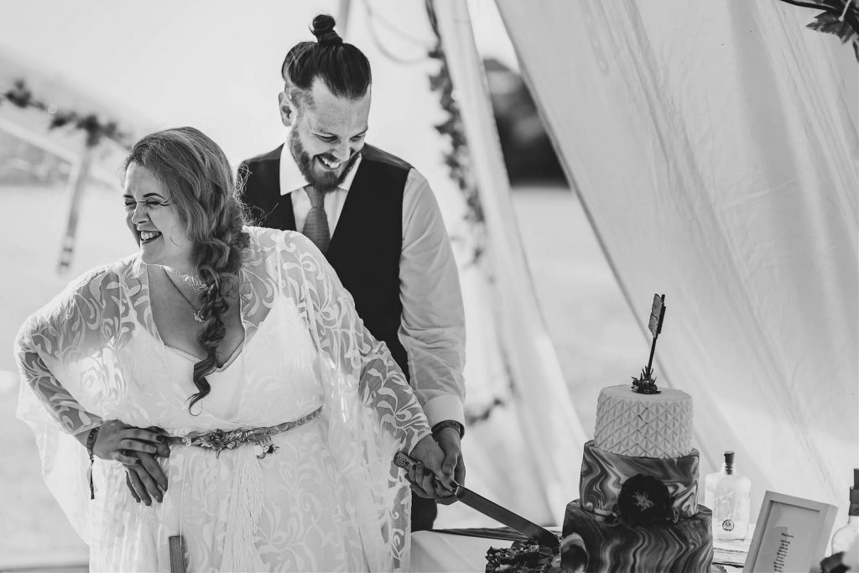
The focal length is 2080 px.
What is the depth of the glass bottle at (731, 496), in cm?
392.1
